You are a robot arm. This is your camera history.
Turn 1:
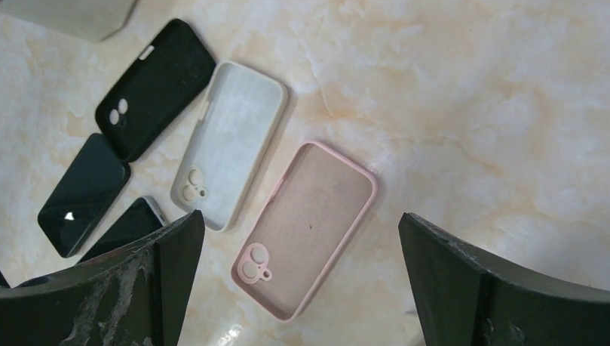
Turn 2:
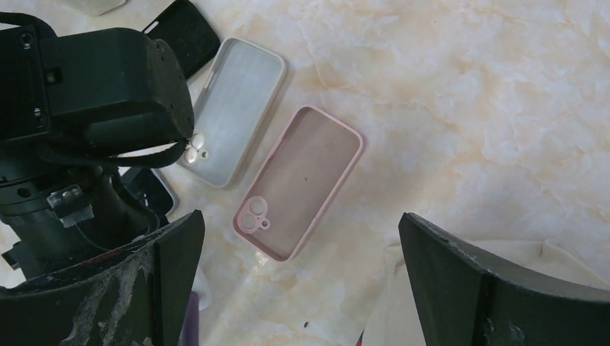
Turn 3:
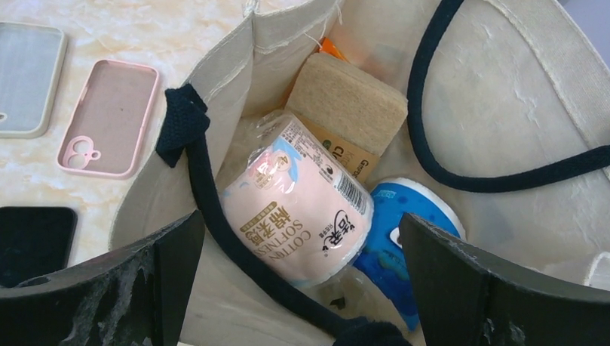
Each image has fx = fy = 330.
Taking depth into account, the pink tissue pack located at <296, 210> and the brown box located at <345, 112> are 10.2 cm apart.
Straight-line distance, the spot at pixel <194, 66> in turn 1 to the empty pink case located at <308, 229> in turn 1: 19.3 cm.
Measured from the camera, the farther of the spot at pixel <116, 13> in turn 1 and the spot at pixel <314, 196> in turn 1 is the spot at pixel <116, 13> in turn 1.
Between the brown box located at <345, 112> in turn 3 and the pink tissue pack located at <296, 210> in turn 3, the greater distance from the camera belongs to the brown box.
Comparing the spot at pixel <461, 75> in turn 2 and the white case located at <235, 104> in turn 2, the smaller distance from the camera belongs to the spot at pixel <461, 75> in turn 2.
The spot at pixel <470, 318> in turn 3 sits 8.5 cm from the camera.
